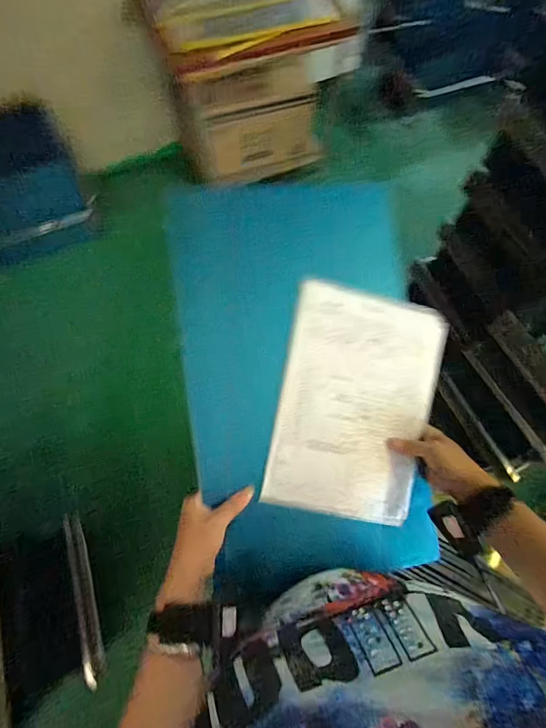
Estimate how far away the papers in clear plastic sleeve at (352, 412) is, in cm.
53.6
